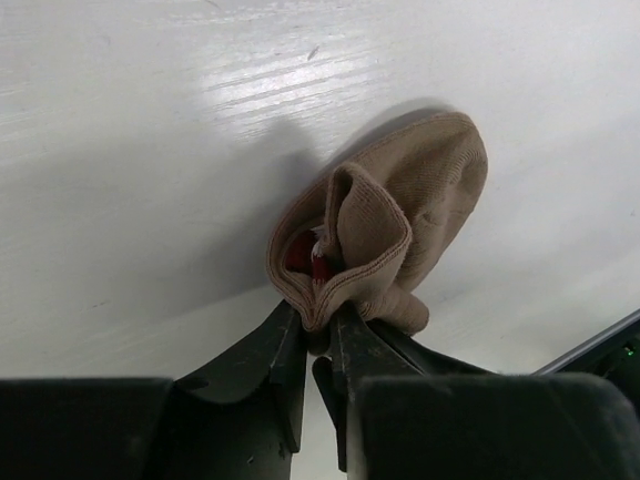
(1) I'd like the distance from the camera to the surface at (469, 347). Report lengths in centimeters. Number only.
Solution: 26.1
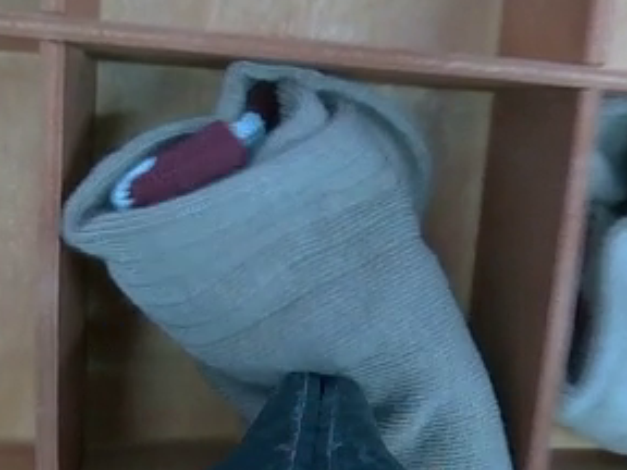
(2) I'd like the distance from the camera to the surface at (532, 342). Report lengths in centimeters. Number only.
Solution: 14.9
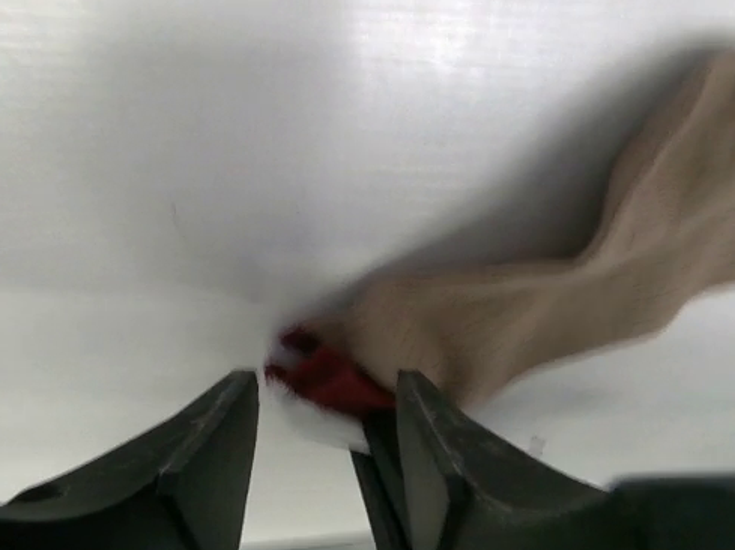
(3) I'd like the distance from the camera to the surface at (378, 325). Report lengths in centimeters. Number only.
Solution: 17.6
